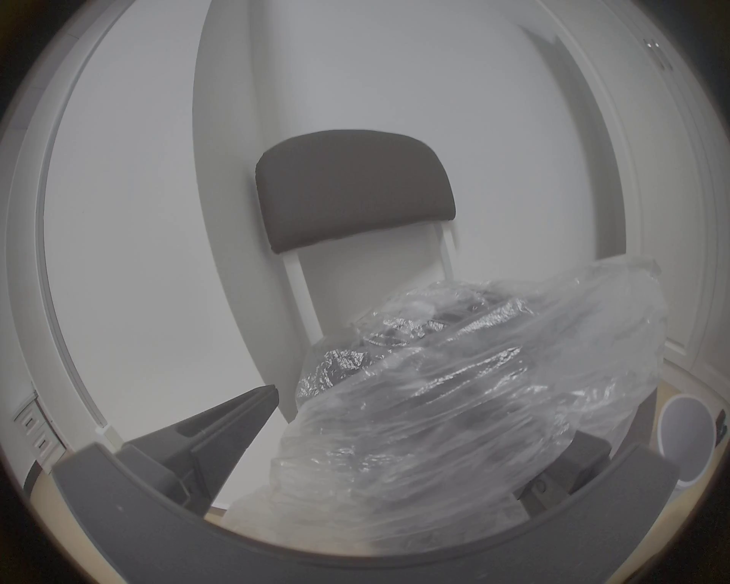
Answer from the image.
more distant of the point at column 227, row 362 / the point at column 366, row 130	The point at column 366, row 130
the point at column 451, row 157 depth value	413mm
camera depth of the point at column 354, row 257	437mm
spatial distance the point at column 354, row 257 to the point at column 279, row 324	232mm
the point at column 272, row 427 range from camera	203mm
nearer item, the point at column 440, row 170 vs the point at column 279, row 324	The point at column 279, row 324
